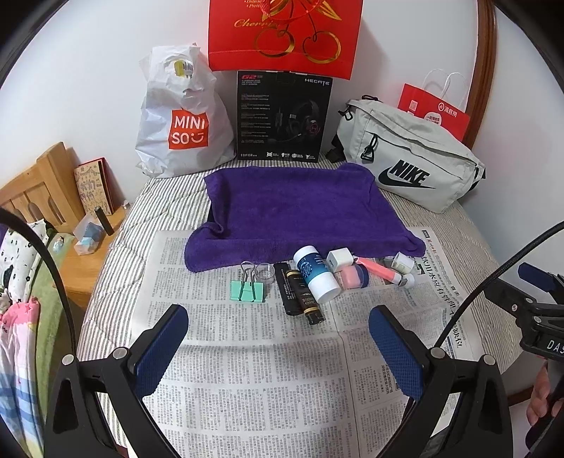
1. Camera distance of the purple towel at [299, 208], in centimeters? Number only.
39.8
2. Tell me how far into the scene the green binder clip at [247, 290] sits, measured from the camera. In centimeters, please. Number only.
26.9
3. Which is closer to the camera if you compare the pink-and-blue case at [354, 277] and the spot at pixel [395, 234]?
pink-and-blue case at [354, 277]
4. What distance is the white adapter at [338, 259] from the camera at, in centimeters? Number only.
29.9
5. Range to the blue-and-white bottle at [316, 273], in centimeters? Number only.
27.1
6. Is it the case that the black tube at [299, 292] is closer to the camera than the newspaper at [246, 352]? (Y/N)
N
